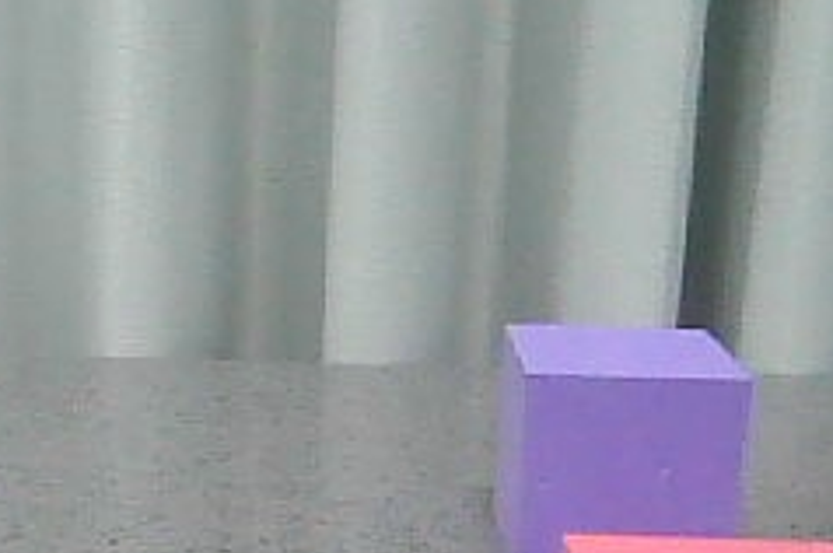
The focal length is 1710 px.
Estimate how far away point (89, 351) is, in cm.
73.4
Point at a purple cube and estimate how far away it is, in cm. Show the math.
Location: (624, 425)
Edges: (502, 451), (743, 451)
Apparent size = 743 - 502 = 241 px
Real size ~ 6.5 cm
Depth = focal length * real size / apparent size = 1710 * 6.5 / 241 = 46.1 cm
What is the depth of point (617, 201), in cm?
70.5
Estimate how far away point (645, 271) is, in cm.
70.6
